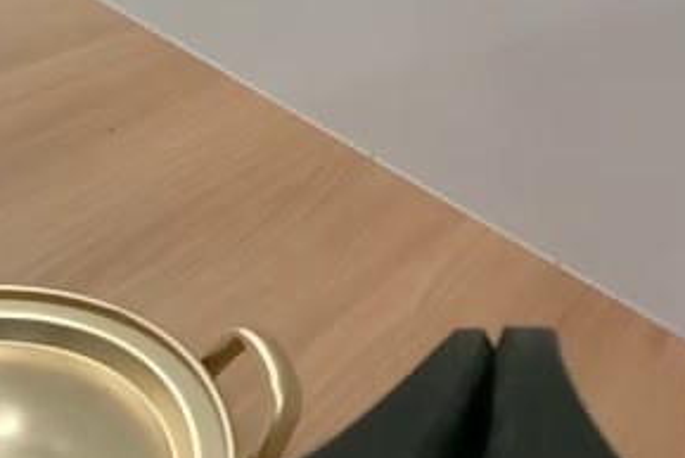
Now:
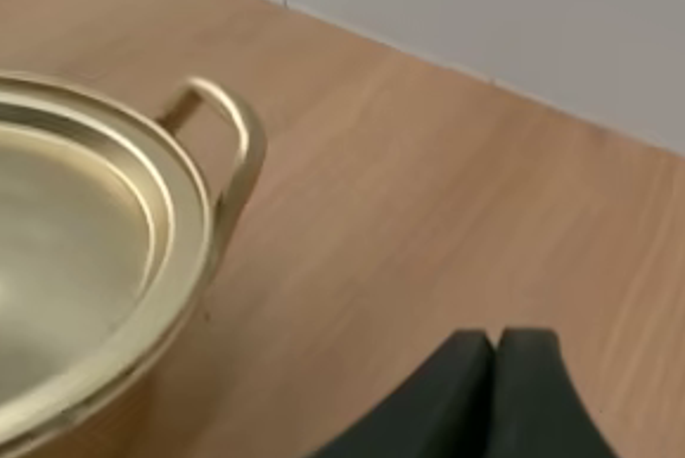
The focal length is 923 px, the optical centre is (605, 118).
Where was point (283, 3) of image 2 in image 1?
[370, 156]
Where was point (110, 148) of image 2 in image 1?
[152, 383]
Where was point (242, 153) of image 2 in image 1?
[277, 414]
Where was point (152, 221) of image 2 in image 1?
out of view
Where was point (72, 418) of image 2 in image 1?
out of view
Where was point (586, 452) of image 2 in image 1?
on the gripper
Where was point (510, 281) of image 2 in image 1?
out of view
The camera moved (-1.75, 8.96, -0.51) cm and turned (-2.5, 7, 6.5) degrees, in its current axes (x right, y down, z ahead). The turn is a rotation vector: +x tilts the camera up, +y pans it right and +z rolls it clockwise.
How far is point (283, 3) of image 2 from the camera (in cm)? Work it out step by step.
In image 1: (370, 156)
Lens distortion: small
Without the rotation = (370, 156) rotated by (2.5, -7, -6.5) degrees = (250, 150)
Disparity in y = 150 − 3 = 147 px
Pixels from centre = 150 − 118 = 32 px
Depth = (focal length × move down − pixels from centre × move ahead) ÷ disparity = (923 × 8.96 − 32 × (-0.51)) ÷ 147 = (8270.08 − (-16.32)) ÷ 147 = 8286.4 ÷ 147 = 56.4 cm
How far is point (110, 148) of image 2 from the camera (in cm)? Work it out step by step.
In image 1: (152, 383)
Lens distortion: small
Without the rotation = (152, 383) rotated by (2.5, -7, -6.5) degrees = (44, 415)
Disparity in y = 415 − 148 = 267 px
Pixels from centre = 415 − 118 = 297 px
Depth = (focal length × move down − pixels from centre × move ahead) ÷ disparity = (923 × 8.96 − 297 × (-0.51)) ÷ 267 = (8270.08 − (-151.47)) ÷ 267 = 8421.55 ÷ 267 = 31.5 cm
